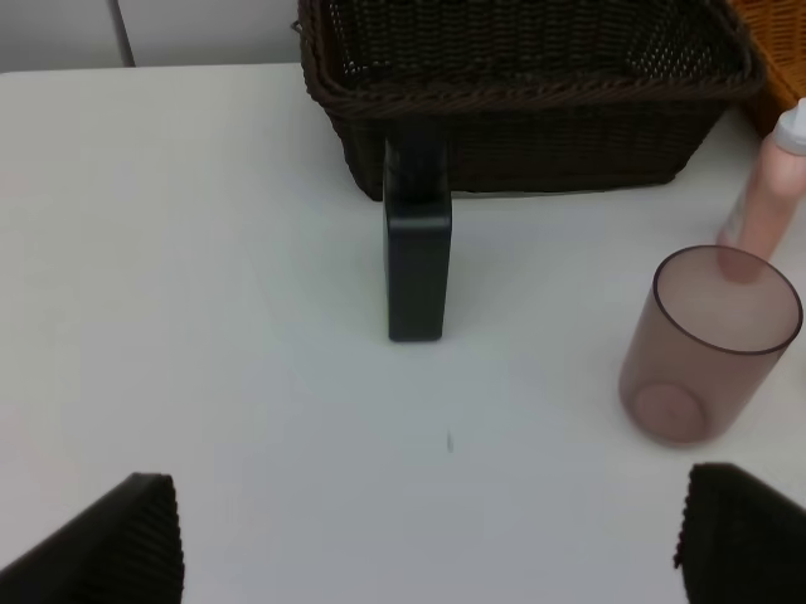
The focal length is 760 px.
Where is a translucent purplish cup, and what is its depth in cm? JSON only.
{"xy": [712, 346], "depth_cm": 35.1}
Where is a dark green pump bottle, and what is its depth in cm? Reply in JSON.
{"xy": [418, 259], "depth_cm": 40.3}
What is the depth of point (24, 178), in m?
0.55
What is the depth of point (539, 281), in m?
0.50
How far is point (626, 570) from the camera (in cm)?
38.1
